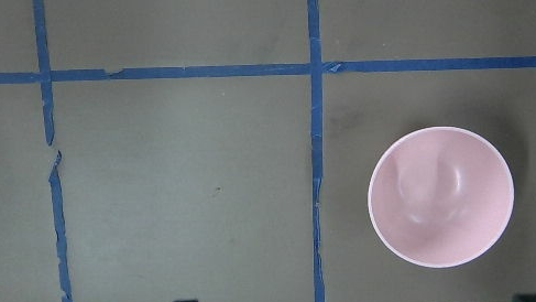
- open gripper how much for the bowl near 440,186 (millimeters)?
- 119mm
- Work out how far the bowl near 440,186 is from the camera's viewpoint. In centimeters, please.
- 47.0cm
